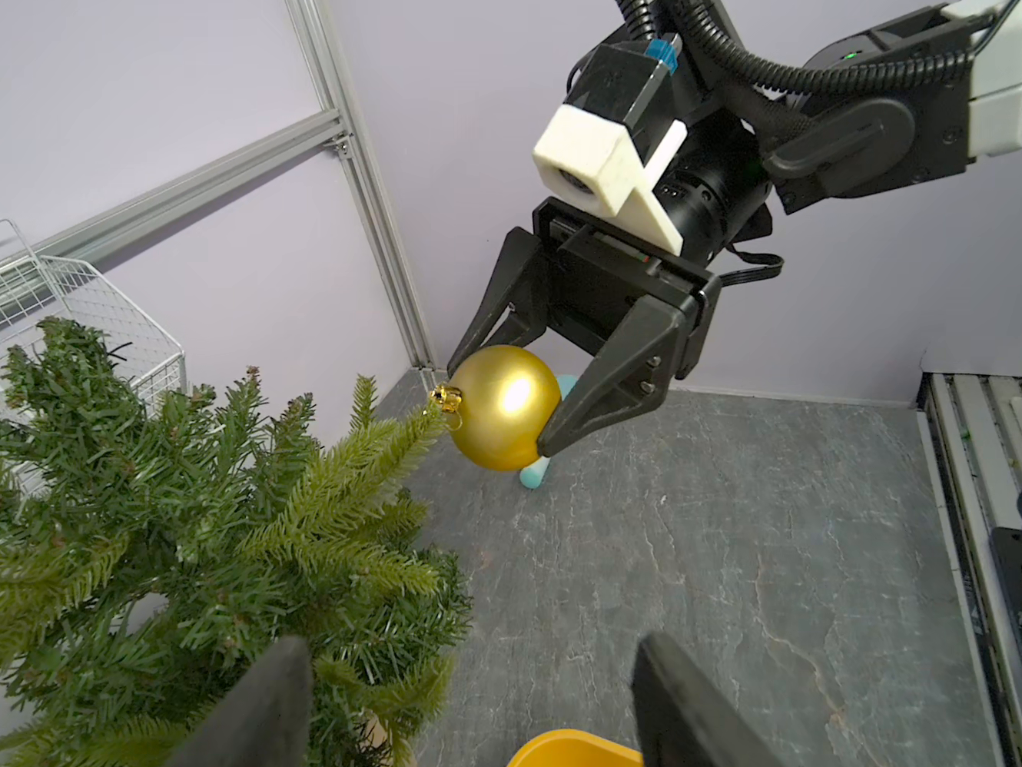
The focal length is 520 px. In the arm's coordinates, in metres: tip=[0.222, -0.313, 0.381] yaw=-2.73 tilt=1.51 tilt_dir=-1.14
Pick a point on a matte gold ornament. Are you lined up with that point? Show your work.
Matte gold ornament: pixel (502, 407)
Where the gripper would land, going straight down: below the image
Error right in the image ≈ 0.007 m
Error up in the image ≈ 0.132 m
Image right, in the arm's axes = (cos(yaw), sin(yaw)) = (cos(-2.73), sin(-2.73)) = (-0.916, -0.400)
Image up, in the arm's axes = (-sin(yaw), cos(yaw)) = (0.400, -0.916)
Move = error right × image right + error up × image up = 0.007 × (-0.916, -0.400) + 0.132 × (0.400, -0.916) = (0.046, -0.124) m
Target = tip + move = (0.222, -0.313) + (0.046, -0.124) = (0.268, -0.437) m
Length of the move = √(0.046² + (-0.124)²) = 0.132 m
Lined up (within 0.02 m)? 0.132 ≥ 0.02, so no
